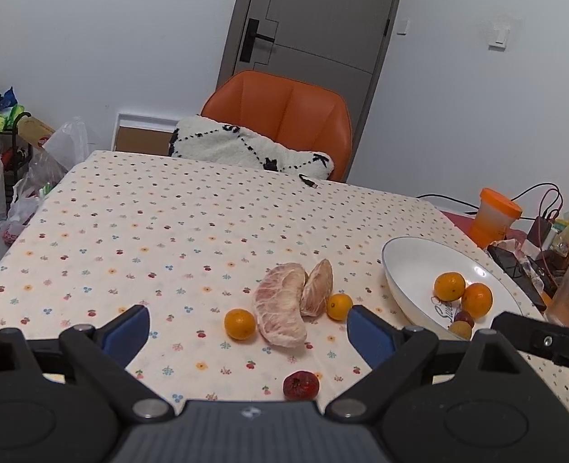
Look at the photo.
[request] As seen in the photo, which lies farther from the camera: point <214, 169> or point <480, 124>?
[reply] Point <480, 124>
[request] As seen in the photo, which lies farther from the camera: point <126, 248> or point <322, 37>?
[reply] Point <322, 37>
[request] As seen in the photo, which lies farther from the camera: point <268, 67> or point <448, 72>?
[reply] Point <268, 67>
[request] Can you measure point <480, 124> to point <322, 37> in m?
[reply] About 0.95 m
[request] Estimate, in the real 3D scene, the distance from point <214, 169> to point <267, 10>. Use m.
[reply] About 1.33 m
